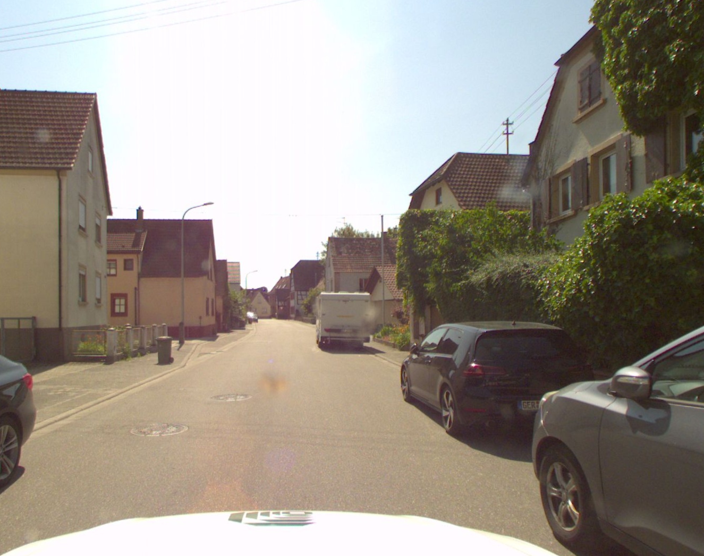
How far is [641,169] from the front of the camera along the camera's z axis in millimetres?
12147

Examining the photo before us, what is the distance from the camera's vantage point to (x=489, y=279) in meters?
11.7

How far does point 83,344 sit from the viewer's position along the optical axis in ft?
54.6

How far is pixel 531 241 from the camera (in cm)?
1375

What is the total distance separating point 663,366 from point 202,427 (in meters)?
5.52

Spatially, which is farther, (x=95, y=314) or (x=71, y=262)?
(x=95, y=314)

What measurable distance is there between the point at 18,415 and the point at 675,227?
760 cm

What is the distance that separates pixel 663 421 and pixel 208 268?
3579 centimetres

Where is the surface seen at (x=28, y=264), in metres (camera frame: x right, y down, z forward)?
(-11.00, -0.50, 15.93)

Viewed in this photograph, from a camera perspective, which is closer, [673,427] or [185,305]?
[673,427]

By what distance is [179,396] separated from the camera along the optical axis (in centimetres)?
970

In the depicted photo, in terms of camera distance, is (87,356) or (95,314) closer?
(87,356)

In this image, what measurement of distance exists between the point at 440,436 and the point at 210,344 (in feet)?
78.1

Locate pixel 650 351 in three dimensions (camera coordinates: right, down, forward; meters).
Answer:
(1.55, 0.41, 3.07)

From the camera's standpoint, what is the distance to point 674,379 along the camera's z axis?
295cm

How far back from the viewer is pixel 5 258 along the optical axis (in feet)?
51.6

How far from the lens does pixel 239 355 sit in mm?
21335

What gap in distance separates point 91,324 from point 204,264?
17064 millimetres

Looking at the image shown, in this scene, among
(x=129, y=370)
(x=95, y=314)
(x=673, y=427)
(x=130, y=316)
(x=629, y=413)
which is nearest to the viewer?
(x=673, y=427)

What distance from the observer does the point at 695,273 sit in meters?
6.66

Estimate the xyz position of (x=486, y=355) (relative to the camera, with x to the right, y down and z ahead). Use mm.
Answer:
(1554, 937, 6567)

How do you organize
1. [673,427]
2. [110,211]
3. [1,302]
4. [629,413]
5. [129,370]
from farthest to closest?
[110,211] → [1,302] → [129,370] → [629,413] → [673,427]

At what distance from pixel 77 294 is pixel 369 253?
41.1m
